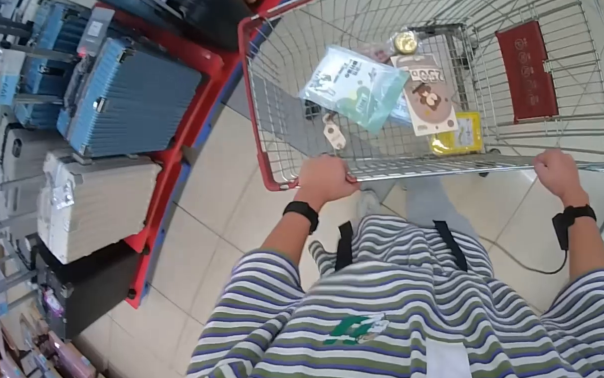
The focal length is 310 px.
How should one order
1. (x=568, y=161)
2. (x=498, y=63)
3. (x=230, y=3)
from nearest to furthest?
1. (x=568, y=161)
2. (x=498, y=63)
3. (x=230, y=3)

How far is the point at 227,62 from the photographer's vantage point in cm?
125.6

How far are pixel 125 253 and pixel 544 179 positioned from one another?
6.222ft

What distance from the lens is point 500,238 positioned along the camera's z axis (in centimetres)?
128.3

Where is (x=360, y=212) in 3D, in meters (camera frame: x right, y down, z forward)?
(0.260, 0.105, 1.357)

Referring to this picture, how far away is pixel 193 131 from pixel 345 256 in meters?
1.066

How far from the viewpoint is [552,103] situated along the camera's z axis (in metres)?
0.556

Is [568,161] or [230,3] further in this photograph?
[230,3]

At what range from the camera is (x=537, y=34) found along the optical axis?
0.534 m

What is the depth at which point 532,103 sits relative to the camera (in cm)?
61.6

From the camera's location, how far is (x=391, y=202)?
139.0 cm

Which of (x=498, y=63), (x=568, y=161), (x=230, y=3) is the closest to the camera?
(x=568, y=161)

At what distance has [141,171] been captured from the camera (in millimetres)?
1188

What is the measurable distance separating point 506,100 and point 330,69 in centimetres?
52.0

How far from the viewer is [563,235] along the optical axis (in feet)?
1.239

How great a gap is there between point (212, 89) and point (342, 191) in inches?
38.11

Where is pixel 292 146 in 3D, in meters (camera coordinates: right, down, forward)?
(-0.030, -0.131, 0.950)

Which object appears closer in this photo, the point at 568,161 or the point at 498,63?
the point at 568,161

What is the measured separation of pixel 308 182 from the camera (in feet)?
1.835

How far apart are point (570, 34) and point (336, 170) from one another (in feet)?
2.118

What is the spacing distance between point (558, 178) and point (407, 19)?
615 millimetres

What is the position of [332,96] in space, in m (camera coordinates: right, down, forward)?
(0.080, -0.264, 0.855)
